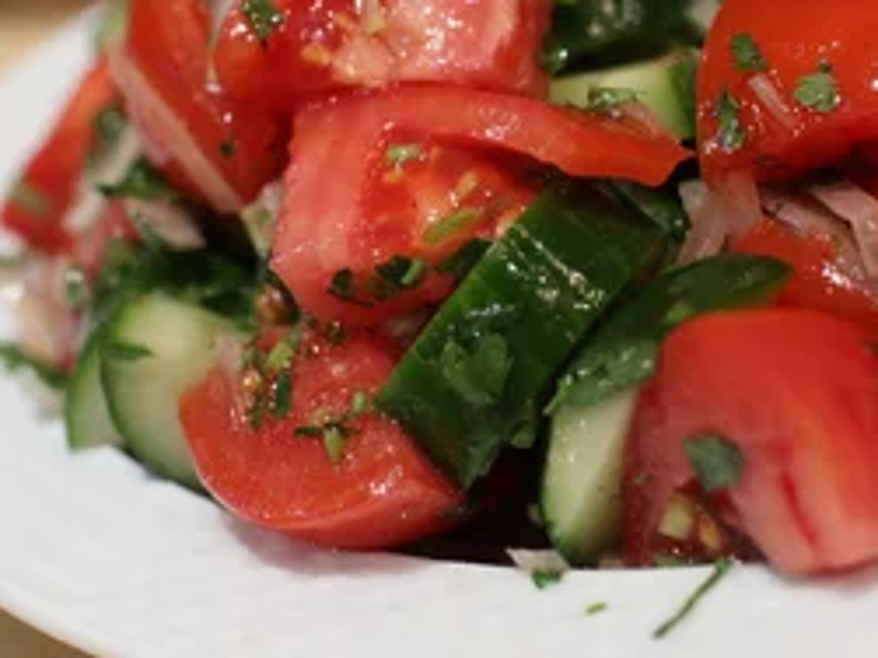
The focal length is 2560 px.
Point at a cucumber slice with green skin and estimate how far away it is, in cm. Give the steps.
Position in the image: (512, 323)
Endpoints: (421, 442), (617, 204)
Size in pixels = sqrt((617 - 421)**2 + (442 - 204)**2) = 308 px
True size ~ 4.1 cm
Distance = focal length * true size / size in pixels = 2560 * 4.1 / 308 = 34.1 cm
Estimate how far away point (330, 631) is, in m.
0.33
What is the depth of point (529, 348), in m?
0.34
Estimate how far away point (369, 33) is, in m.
0.37
